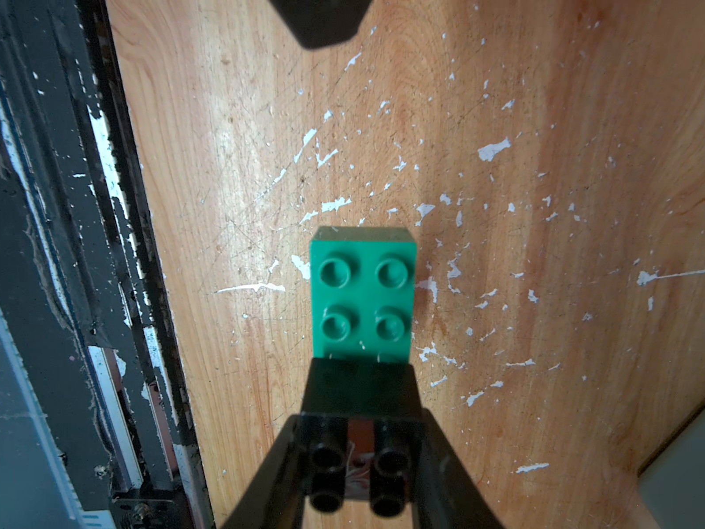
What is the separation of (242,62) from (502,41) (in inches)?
6.03

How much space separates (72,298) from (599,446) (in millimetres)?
442

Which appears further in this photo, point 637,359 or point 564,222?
point 637,359

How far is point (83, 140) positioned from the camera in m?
0.20

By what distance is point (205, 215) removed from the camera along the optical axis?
205mm

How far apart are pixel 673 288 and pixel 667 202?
60mm

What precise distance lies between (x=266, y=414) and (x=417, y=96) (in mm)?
253

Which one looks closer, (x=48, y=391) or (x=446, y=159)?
(x=446, y=159)

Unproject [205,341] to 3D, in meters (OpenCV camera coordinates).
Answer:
(-0.115, 0.056, 0.235)

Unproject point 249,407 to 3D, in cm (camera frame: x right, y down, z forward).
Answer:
(-8.6, 11.2, 25.3)

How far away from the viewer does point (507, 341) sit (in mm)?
225

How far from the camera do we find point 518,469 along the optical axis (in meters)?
0.26

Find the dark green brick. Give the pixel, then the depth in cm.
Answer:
(364, 298), 9.1 cm

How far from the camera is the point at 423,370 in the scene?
0.772ft

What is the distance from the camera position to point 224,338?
23.4cm

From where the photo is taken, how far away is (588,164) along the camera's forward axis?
7.25 inches

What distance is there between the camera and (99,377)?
25.4 cm
